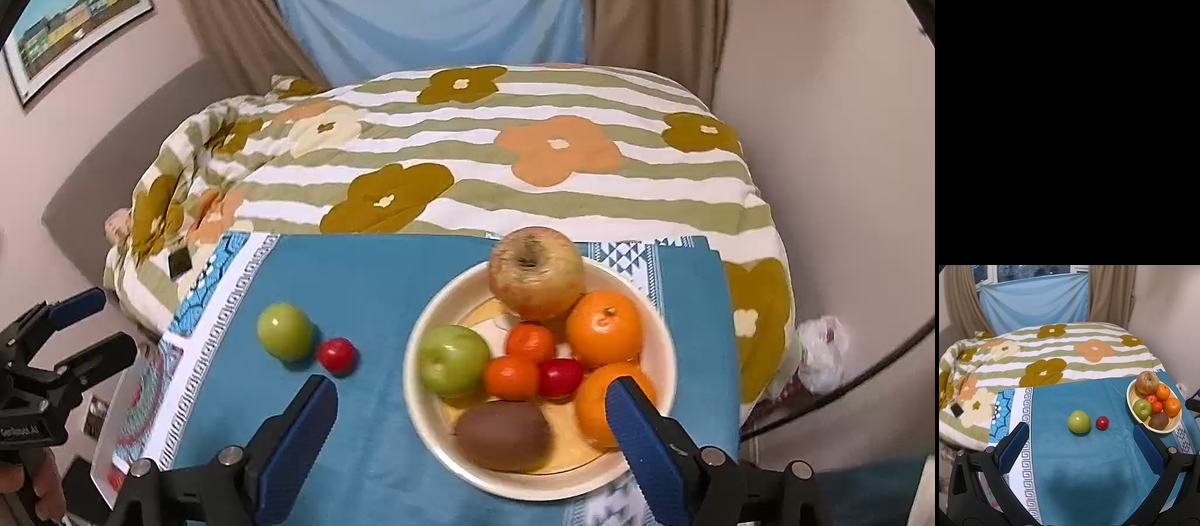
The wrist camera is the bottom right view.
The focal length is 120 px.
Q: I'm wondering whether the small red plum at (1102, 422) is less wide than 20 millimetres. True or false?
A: False.
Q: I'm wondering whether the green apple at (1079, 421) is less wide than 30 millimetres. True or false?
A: False.
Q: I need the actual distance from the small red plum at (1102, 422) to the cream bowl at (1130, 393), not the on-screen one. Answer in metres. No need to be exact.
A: ~0.13 metres.
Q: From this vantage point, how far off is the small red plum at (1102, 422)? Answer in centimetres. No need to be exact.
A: ~28 centimetres.
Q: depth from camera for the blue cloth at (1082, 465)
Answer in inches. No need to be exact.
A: ~9 inches.
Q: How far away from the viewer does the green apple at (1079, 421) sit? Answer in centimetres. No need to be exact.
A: ~25 centimetres.
